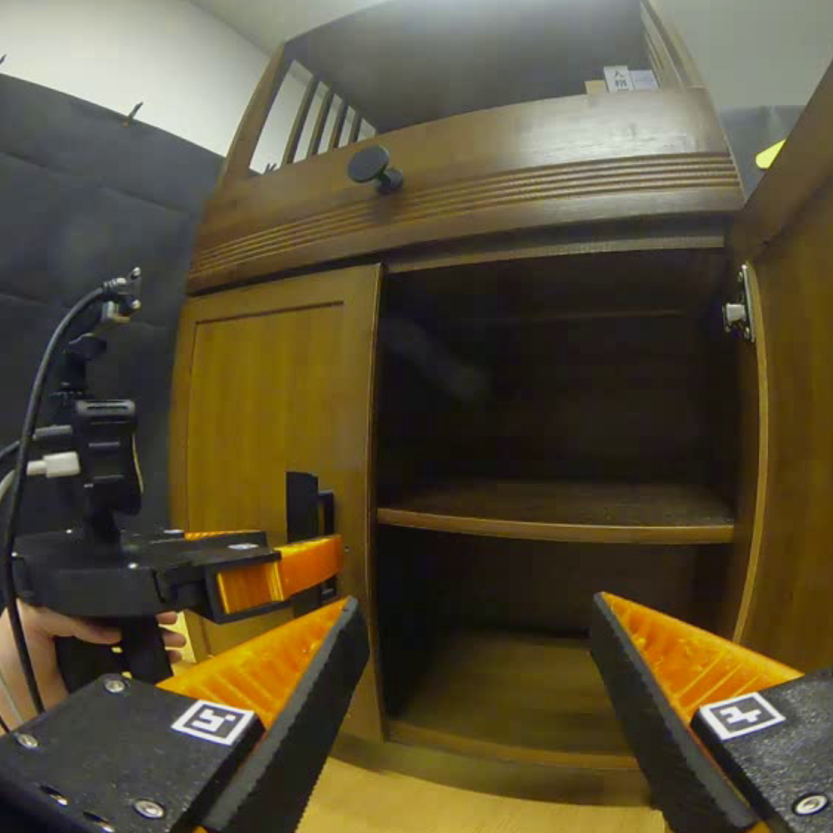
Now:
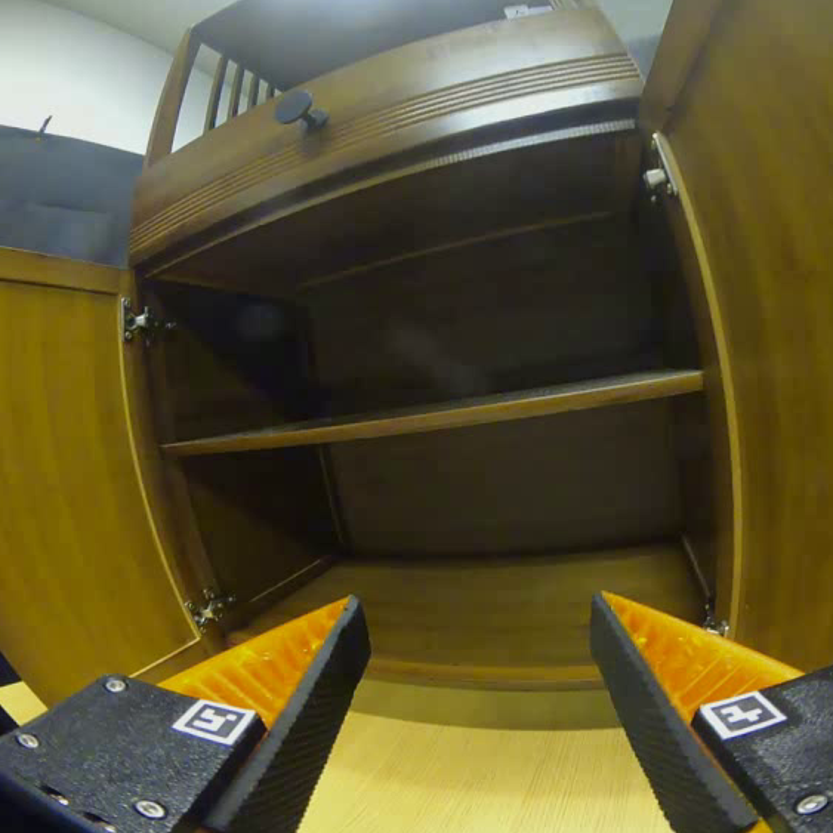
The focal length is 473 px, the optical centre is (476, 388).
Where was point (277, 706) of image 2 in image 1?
on the gripper
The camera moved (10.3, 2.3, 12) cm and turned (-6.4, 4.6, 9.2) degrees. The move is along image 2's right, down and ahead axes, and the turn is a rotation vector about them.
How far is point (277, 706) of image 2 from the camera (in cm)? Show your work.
Match in image 1: it moves with the camera, so can't triangulate
Depth by eye ≈ 7.6 cm
